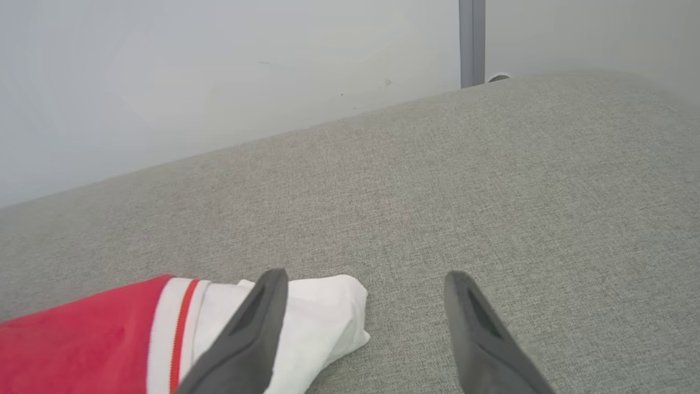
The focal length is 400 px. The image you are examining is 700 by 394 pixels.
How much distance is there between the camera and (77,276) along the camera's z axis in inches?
10.89

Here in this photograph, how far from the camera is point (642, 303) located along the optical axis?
0.18 m

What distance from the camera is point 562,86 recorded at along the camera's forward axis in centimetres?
36.9

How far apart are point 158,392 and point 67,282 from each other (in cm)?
16.2

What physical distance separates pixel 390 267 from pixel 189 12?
401 mm

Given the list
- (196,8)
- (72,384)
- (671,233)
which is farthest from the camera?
(196,8)

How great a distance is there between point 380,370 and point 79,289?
0.21 m

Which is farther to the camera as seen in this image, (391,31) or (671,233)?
(391,31)

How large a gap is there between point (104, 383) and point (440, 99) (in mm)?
342

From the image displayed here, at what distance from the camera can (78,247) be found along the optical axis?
0.30 metres

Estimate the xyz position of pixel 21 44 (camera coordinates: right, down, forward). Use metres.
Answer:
(-0.371, -0.173, 0.457)

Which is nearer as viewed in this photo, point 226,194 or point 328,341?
point 328,341

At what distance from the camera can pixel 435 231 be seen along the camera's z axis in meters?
0.24

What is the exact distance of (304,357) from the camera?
6.54 inches

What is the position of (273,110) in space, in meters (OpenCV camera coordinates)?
(-0.101, -0.116, 0.546)

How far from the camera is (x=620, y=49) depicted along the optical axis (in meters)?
0.63

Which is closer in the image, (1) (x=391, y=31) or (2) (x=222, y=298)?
(2) (x=222, y=298)

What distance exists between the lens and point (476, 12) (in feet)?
1.84

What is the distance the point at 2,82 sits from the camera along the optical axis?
477 millimetres

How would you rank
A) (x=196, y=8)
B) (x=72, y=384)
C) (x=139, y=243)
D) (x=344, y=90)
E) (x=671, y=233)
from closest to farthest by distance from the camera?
(x=72, y=384) → (x=671, y=233) → (x=139, y=243) → (x=196, y=8) → (x=344, y=90)

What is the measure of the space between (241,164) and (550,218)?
25.1 cm

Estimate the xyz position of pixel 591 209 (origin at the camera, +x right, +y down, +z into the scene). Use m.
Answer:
(0.144, 0.008, 0.234)

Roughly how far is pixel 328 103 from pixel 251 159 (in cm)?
21.7
